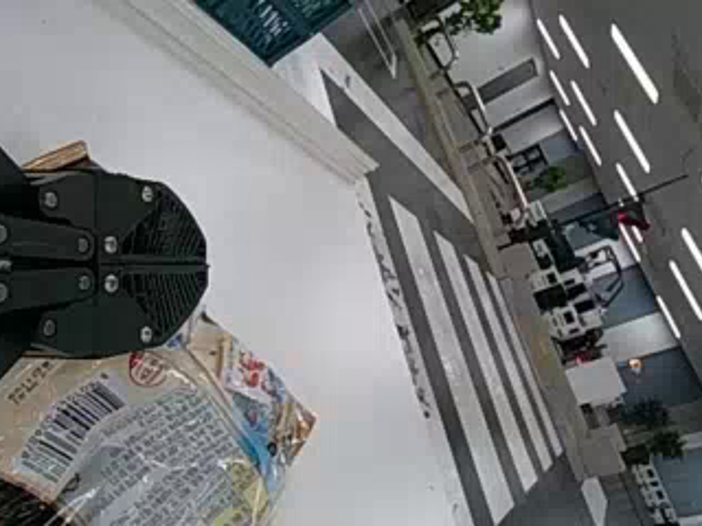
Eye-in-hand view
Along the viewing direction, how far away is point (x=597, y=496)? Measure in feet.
21.0 ft
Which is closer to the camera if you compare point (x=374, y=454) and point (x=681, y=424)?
Point (x=374, y=454)
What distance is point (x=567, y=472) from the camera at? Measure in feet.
17.1 ft
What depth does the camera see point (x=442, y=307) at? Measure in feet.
11.6 ft
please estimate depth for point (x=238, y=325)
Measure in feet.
1.1 ft
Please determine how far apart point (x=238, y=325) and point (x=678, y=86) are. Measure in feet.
20.7 ft
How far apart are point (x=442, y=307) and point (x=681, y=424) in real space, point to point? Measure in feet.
39.7 ft
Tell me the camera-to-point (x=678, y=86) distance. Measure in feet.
16.7 ft
